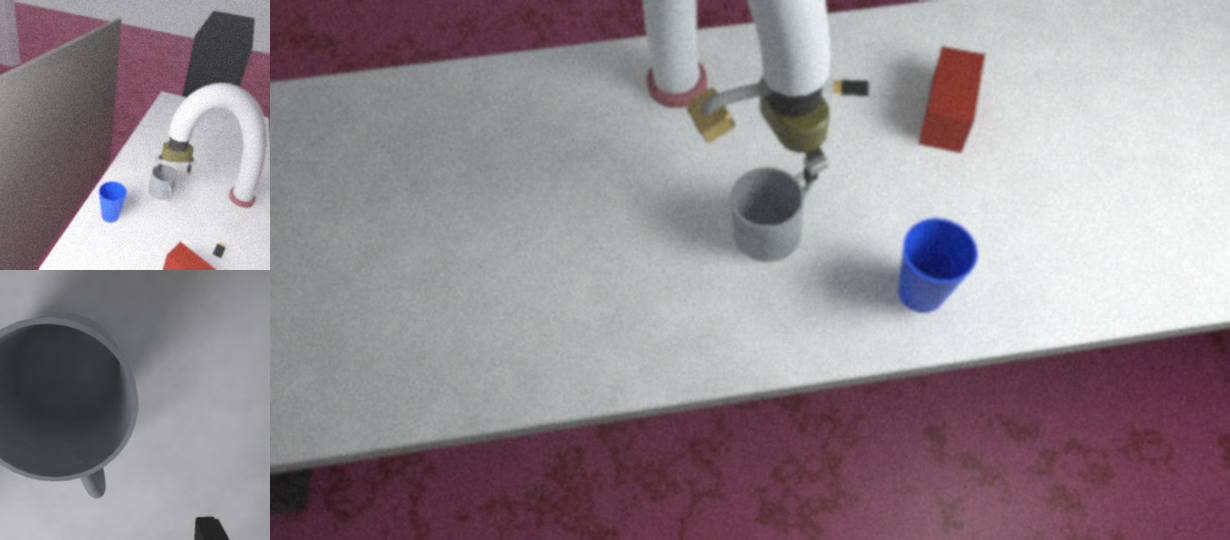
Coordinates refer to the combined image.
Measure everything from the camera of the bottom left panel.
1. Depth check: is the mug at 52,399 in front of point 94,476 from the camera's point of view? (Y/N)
N.
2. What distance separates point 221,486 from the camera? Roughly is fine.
28cm.
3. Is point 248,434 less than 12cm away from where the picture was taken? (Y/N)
N.
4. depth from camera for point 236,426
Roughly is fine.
26cm.
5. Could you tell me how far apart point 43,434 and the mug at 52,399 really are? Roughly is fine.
4cm.
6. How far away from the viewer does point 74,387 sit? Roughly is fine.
22cm.
